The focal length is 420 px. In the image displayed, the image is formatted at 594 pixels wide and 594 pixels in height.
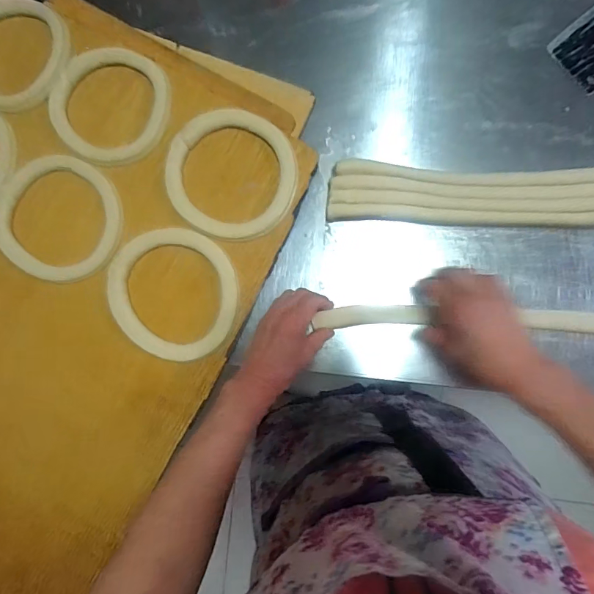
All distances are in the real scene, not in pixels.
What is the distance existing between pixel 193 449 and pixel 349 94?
466mm

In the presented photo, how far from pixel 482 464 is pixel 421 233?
0.906ft

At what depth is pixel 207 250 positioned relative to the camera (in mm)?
521

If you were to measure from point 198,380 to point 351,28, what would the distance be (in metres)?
0.506

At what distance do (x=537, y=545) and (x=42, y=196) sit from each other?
0.654 metres

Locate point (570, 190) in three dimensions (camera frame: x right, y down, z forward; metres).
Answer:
(0.316, -0.124, 0.483)

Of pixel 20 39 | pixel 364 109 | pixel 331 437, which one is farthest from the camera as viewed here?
pixel 20 39

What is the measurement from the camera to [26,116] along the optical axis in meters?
0.585

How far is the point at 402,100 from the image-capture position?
0.536m

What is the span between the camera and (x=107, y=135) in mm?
554

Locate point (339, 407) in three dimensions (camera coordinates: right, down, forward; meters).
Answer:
(0.066, 0.173, 0.656)

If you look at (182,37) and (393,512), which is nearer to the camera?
(393,512)

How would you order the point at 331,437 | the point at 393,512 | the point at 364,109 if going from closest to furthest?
the point at 393,512, the point at 331,437, the point at 364,109

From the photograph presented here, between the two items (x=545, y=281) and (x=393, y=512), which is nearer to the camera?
(x=393, y=512)

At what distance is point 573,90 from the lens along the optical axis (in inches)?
20.26

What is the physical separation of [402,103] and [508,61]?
0.137 meters

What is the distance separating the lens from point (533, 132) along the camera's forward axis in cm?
51.2

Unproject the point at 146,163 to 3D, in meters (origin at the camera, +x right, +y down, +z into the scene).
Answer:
(-0.202, -0.178, 0.558)

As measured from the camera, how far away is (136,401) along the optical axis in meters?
0.531

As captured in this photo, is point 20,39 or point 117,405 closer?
point 117,405

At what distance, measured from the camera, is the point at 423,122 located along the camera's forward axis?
0.533m

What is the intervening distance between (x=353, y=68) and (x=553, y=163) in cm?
28.0

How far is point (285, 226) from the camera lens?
0.525m
